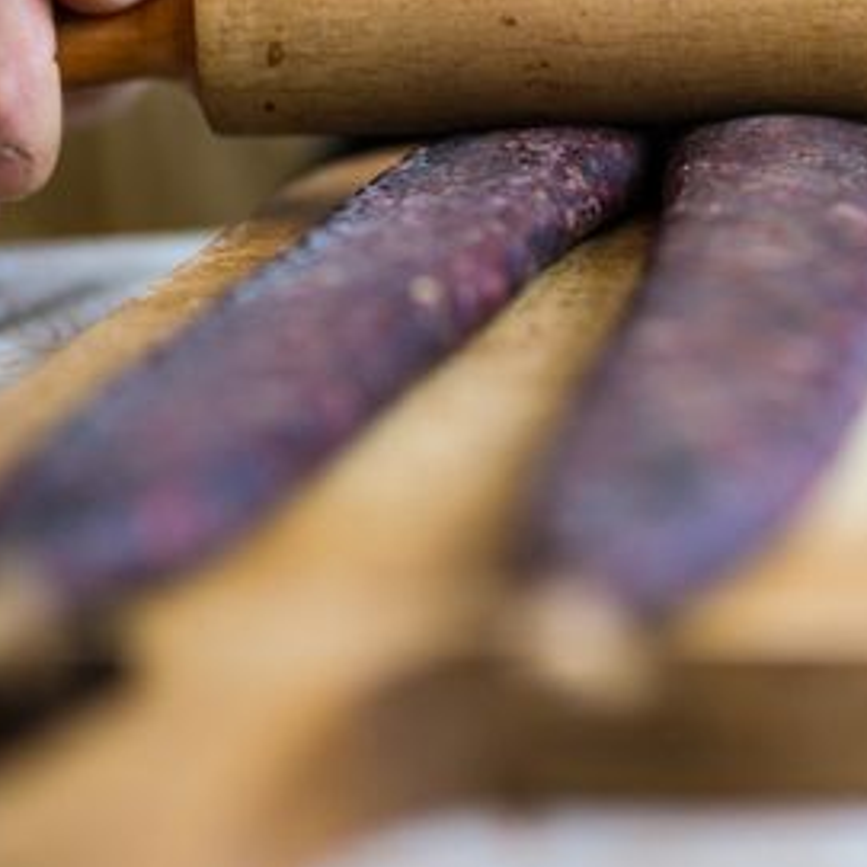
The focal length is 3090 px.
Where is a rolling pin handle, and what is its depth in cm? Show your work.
Position in the image: (132, 43)
Edge pixels: (59, 65), (190, 23)
Size in pixels = sqrt((190 - 59)^2 + (65 - 23)^2) = 138 px
Real size: about 3.0 cm
Depth = focal length * real size / size in pixels = 3090 * 3.0 / 138 = 67.2 cm
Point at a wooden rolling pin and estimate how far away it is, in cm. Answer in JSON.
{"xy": [667, 7], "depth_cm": 64.0}
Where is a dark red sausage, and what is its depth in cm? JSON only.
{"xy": [295, 359], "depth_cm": 50.1}
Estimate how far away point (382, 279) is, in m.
0.533
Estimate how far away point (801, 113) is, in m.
0.647
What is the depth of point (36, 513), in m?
0.459
